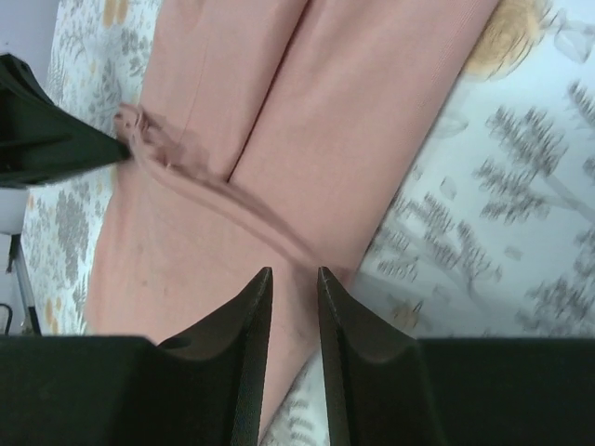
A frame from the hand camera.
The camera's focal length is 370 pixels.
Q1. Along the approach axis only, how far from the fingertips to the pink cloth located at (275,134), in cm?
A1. 6.7 cm

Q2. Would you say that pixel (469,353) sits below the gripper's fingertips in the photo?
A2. yes

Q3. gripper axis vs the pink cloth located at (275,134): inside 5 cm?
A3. yes

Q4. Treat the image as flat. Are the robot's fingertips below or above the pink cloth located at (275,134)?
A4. below

